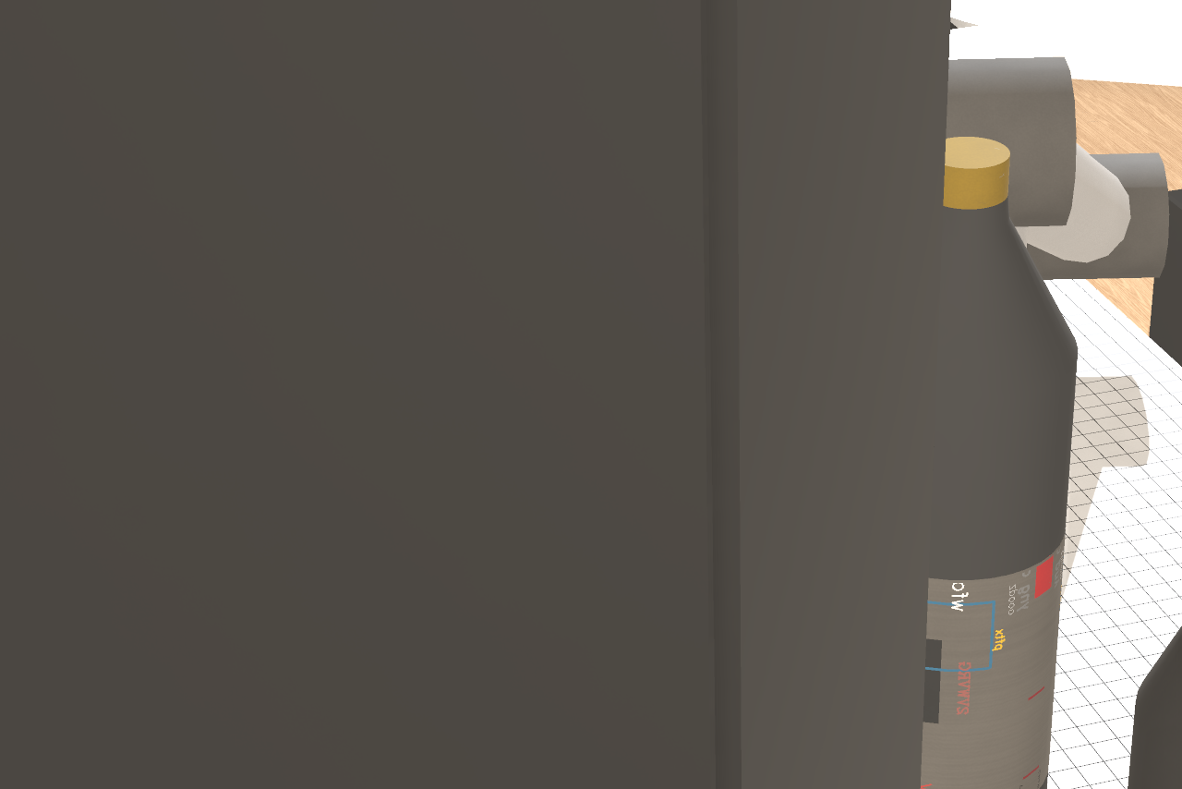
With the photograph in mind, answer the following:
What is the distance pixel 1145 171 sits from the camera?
1318 mm

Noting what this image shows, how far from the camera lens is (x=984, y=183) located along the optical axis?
85.3 cm

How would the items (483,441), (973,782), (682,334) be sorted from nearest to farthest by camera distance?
(682,334) < (483,441) < (973,782)

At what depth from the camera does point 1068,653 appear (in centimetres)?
112.2

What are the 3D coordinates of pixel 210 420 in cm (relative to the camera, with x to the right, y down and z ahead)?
(-11.0, 0.8, 68.6)

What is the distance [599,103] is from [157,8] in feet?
0.425

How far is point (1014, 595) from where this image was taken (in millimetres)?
907

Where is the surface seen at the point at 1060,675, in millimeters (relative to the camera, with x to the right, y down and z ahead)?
(219, 131, 1106)

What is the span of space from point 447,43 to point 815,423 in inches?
6.13

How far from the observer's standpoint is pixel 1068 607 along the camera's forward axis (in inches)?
45.51

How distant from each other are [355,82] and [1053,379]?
0.357m

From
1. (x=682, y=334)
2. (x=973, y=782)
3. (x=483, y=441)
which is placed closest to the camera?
(x=682, y=334)

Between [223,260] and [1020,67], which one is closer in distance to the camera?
[223,260]

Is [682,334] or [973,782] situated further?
[973,782]

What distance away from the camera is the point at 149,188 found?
2.153 ft

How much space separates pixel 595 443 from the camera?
24.70 inches

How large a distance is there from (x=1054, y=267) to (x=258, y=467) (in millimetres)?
737

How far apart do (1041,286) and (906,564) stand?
0.152 meters

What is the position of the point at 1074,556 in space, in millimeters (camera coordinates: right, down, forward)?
(243, 82, 1196)

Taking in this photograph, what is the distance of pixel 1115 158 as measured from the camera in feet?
4.361

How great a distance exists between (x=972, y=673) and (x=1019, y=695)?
0.026 metres

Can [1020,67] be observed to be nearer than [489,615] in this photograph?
No

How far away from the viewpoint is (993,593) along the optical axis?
0.903 metres
